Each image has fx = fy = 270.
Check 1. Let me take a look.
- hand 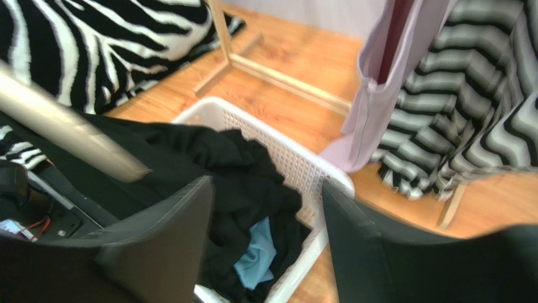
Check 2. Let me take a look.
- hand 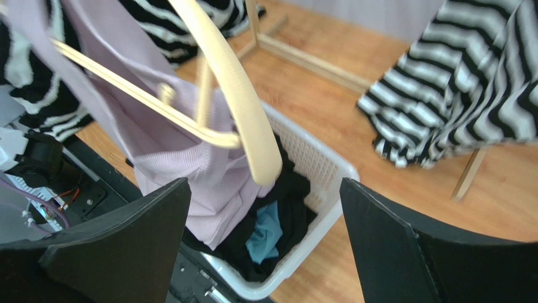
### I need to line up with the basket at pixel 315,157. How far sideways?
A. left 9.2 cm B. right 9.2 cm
B.

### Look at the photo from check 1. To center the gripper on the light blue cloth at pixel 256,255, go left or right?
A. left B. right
A.

